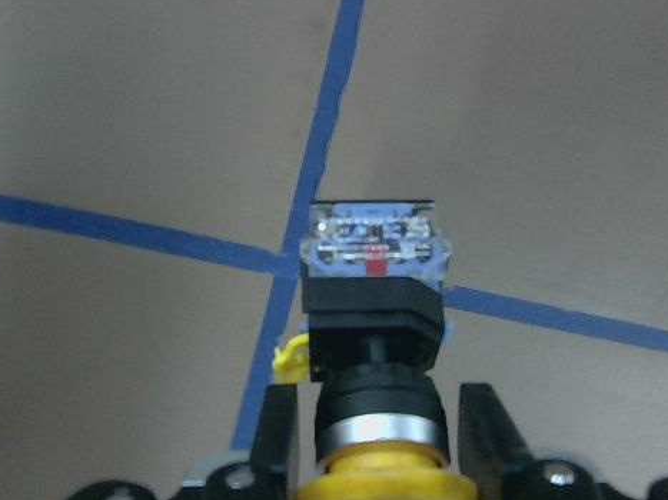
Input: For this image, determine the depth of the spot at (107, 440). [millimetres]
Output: approx. 266 mm
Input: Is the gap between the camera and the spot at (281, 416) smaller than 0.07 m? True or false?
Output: false
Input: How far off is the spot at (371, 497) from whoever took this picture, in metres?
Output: approx. 0.128 m
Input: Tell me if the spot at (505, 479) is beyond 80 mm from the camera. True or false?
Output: true
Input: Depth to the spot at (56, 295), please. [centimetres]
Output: approx. 25.1 cm
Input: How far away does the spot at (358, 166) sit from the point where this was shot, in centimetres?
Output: approx. 26.4 cm
